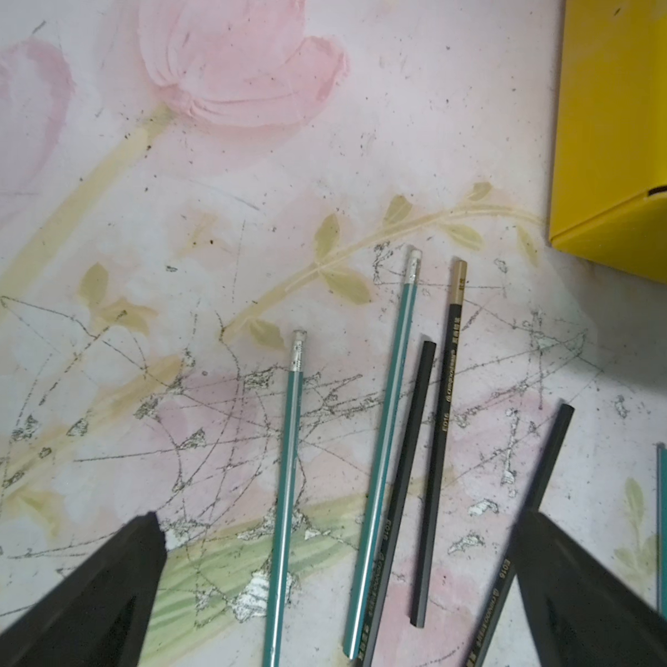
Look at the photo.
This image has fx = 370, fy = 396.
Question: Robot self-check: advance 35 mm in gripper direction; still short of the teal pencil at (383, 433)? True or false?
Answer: True

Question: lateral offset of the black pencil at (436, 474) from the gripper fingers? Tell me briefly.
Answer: Close to 51 mm right.

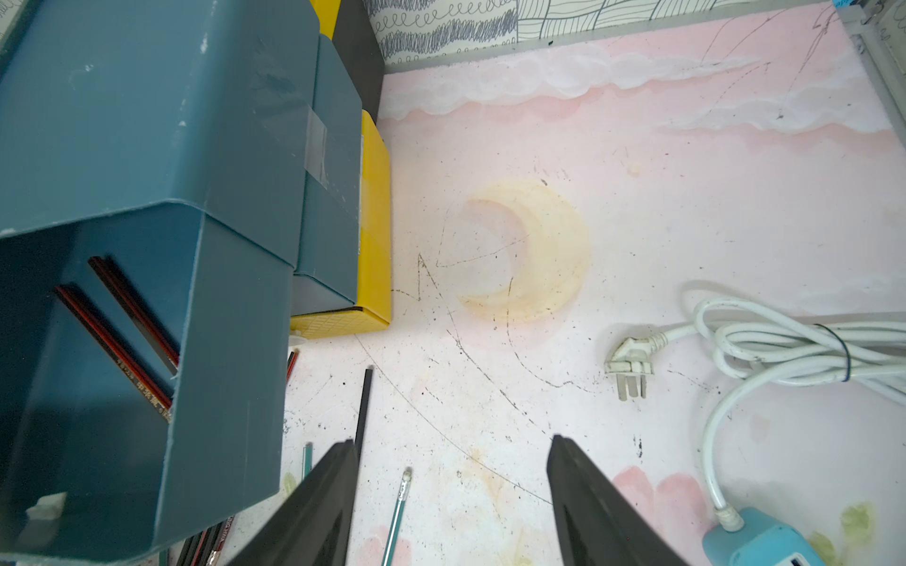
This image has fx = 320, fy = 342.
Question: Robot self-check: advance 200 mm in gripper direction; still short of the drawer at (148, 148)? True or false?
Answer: False

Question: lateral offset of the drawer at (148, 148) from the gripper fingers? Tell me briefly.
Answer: Close to 131 mm left.

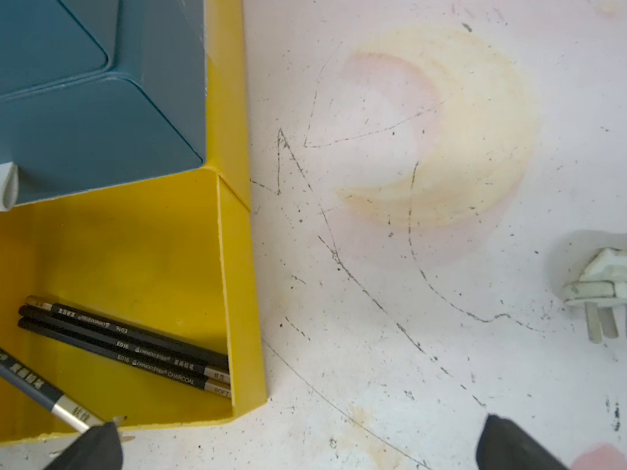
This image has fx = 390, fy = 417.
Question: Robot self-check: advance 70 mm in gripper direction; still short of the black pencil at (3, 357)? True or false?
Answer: False

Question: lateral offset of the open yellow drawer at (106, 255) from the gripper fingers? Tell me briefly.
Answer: Close to 142 mm left.

